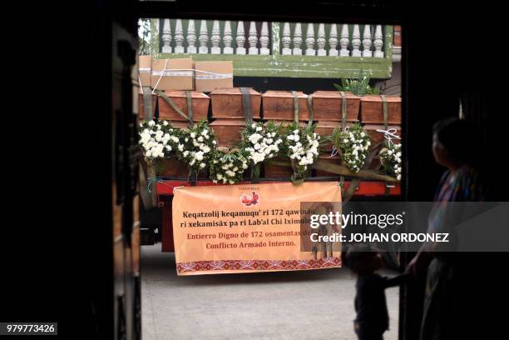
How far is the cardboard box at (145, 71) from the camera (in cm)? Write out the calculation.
Edge pixels: (145, 55), (144, 86)
Real size ≈ 40.6 cm
Apparent size = √((145 − 144)² + (86 − 55)²) = 31 px
Focal length ≈ 700 px
Distance from the camera = focal length × real size / apparent size = 700 × 40.6 / 31 = 916.8 cm
